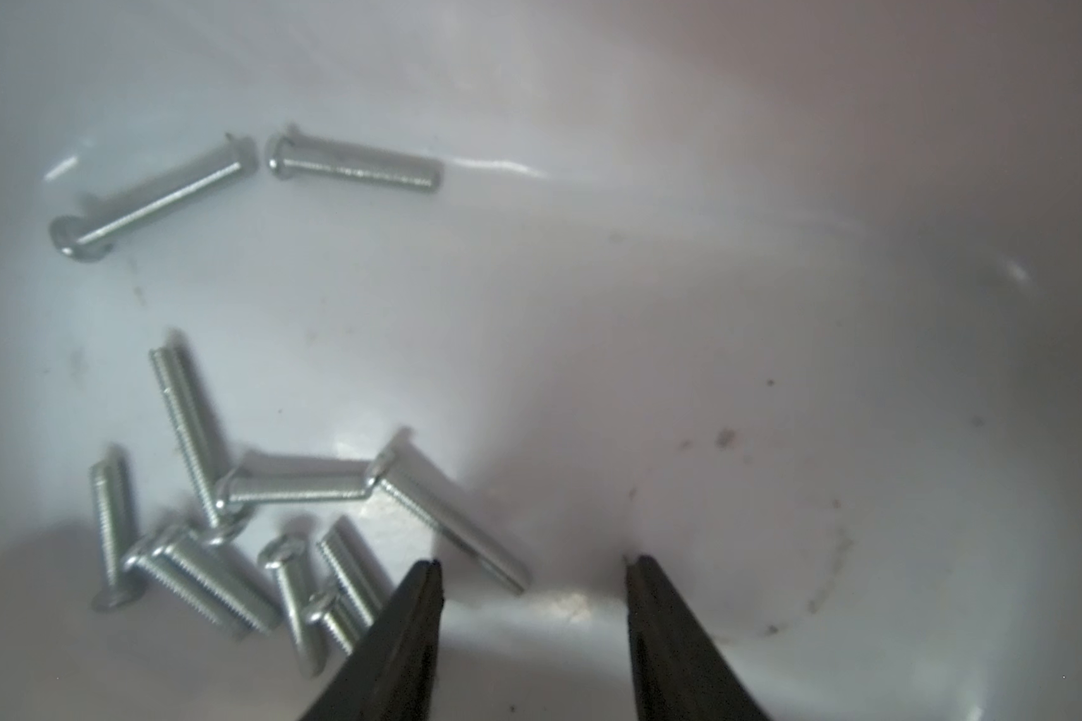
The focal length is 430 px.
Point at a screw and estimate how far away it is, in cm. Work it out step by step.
Pixel: (83, 235)
Edges: (57, 248), (255, 152)
Apparent size = sqrt((255 - 57)**2 + (248 - 152)**2) = 220 px
Actual size ~ 4.7 cm
Depth = focal length * actual size / apparent size = 430 * 4.7 / 220 = 9.2 cm
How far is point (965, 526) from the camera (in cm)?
9.1
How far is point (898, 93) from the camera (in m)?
0.08
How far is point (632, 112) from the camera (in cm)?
8.4
